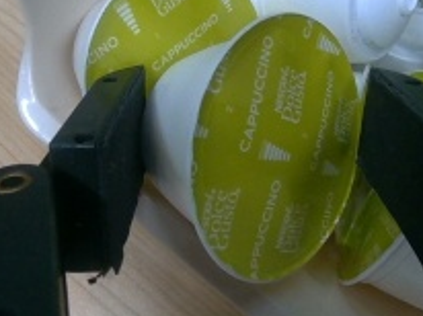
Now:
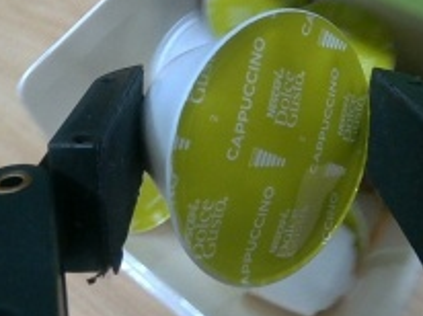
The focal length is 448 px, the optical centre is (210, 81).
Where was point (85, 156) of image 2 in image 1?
on the gripper
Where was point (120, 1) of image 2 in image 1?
out of view
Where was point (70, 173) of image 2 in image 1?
on the gripper
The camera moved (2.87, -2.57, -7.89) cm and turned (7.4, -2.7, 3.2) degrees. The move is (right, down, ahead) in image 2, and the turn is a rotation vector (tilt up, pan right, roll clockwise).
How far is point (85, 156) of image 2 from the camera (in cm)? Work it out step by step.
Same point in image 1: it moves with the camera, so can't triangulate
Depth ≈ 6.5 cm
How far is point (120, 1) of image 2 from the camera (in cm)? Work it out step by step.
Same point in image 1: out of view, so can't triangulate
Depth ≈ 18.0 cm
